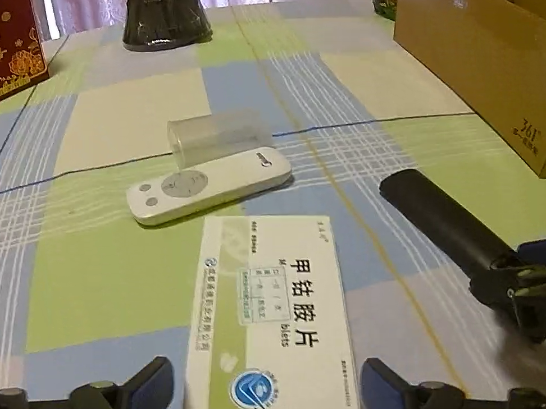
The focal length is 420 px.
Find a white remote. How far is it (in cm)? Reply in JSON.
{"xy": [211, 185], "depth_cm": 27.3}
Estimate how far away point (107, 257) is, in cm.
24.8
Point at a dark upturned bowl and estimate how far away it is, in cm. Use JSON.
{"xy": [165, 15], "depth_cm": 47.2}
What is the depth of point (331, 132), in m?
0.343
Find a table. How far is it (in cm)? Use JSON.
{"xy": [99, 270], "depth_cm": 24.1}
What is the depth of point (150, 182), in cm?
27.7
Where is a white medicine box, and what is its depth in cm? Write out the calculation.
Location: (273, 331)
Opposite edges: (190, 328), (349, 328)
Size in pixels = 349 − 190 = 159 px
Physical size ≈ 7.0 cm
Distance = focal length × physical size / size in pixels = 420 × 7.0 / 159 = 18.5 cm
